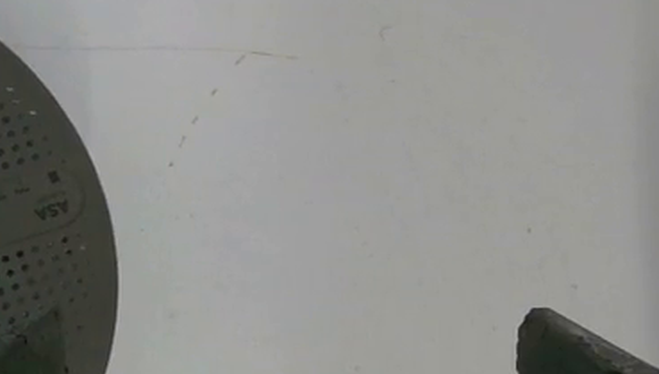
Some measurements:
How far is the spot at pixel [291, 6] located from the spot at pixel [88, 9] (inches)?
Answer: 3.6
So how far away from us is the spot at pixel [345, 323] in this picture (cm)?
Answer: 34.0
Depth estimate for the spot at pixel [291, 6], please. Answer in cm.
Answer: 35.7
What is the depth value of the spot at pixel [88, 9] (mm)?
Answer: 321
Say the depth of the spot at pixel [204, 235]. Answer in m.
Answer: 0.324
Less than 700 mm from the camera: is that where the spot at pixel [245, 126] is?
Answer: yes
